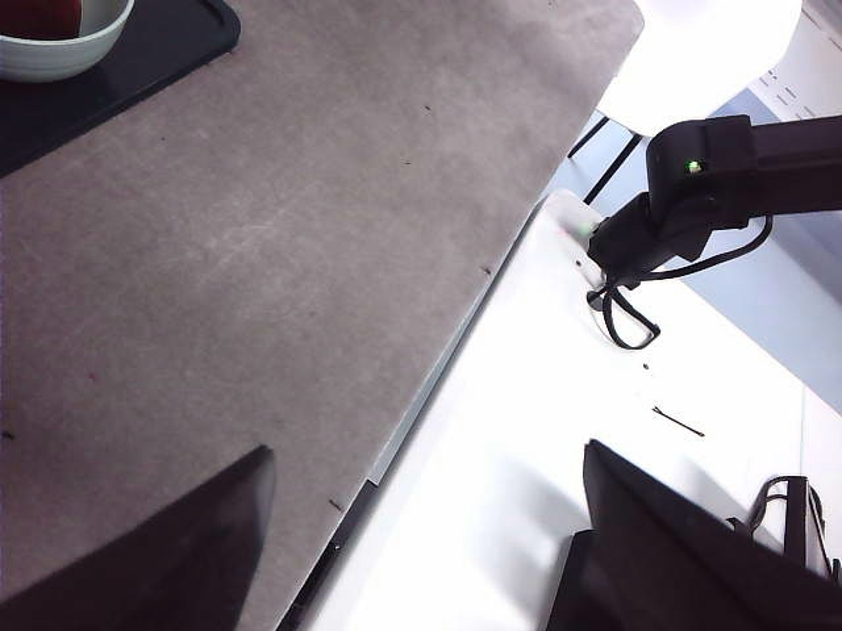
<question>Is the bowl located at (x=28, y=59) beyond where the jaws end up after a 0.096m advance along their pointing direction?</question>
<answer>Yep</answer>
<question>Which way should the end effector shift to line up with the bowl, left or right?</question>
<answer>Left</answer>
